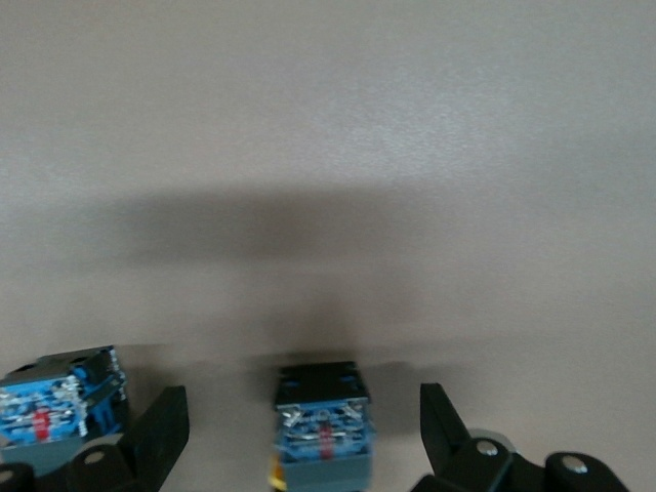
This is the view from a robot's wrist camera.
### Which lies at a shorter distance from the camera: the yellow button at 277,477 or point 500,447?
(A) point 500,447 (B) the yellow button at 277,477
(A) point 500,447

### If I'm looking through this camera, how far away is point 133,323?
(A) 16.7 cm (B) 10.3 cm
(A) 16.7 cm

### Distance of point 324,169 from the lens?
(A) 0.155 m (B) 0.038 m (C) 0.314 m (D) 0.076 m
(A) 0.155 m

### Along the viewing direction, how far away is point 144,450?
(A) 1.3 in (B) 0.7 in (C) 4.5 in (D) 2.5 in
(C) 4.5 in

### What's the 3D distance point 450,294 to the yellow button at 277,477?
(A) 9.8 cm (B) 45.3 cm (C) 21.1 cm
(A) 9.8 cm

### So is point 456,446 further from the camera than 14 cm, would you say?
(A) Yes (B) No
(B) No

